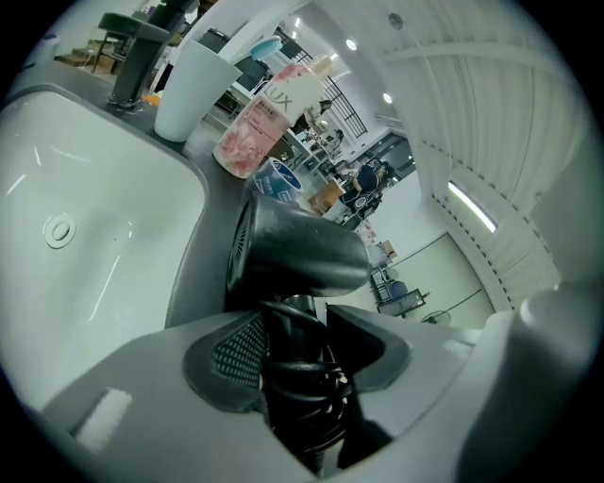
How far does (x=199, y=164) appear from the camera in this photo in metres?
0.162

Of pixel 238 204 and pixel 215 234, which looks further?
pixel 238 204

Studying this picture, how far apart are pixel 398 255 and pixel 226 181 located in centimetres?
447.0

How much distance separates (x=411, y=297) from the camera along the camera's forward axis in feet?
8.131

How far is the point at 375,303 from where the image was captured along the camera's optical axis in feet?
10.229

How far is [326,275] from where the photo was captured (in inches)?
3.88

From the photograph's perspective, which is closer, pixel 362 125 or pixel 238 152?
pixel 238 152

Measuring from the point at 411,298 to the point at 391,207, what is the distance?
9.257ft

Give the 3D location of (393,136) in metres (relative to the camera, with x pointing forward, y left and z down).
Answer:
(5.033, -4.402, -4.763)

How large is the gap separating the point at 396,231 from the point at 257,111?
182.58 inches

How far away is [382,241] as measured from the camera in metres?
3.936

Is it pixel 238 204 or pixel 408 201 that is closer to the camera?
pixel 238 204

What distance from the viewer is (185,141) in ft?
0.508

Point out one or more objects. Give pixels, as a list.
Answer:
- hair dryer [302,250]

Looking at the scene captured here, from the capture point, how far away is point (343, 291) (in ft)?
0.367

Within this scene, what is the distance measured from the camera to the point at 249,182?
241mm

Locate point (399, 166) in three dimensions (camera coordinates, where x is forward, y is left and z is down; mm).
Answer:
(4528, -3968, -2832)

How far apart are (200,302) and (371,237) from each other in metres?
4.175
